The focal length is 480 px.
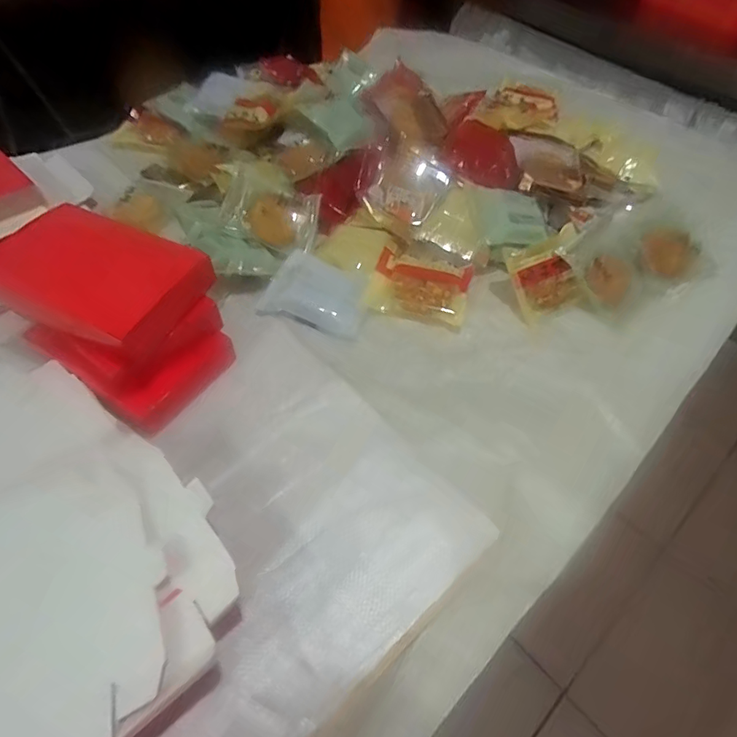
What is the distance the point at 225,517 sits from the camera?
45.2cm

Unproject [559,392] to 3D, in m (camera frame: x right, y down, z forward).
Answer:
(0.220, 0.028, 0.551)

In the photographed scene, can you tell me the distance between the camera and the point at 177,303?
0.482m

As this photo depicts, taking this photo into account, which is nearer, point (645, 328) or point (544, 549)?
point (544, 549)

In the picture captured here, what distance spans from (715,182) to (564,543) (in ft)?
2.674

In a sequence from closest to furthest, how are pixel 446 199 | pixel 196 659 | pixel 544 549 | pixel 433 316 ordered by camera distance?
1. pixel 196 659
2. pixel 544 549
3. pixel 433 316
4. pixel 446 199

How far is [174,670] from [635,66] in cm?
195.8

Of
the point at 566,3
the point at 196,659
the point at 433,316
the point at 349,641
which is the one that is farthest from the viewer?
the point at 566,3

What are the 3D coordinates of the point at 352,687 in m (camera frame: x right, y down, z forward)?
(-0.012, 0.253, 0.380)

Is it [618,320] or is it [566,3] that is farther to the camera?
[566,3]

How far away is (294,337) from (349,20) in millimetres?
1385

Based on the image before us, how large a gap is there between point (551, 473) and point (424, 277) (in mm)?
291

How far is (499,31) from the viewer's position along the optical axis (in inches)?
61.54

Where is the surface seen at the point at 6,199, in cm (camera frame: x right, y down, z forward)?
(-53.7, -25.1, 71.0)

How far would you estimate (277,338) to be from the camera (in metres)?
0.587

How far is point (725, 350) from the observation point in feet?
4.860

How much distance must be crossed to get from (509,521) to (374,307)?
0.301 metres

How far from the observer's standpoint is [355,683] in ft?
1.251

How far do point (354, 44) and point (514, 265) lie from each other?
52.52 inches

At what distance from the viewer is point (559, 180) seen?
2.251 feet

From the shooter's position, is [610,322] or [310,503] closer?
[310,503]

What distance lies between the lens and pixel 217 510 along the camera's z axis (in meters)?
0.455

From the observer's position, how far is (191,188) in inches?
29.42
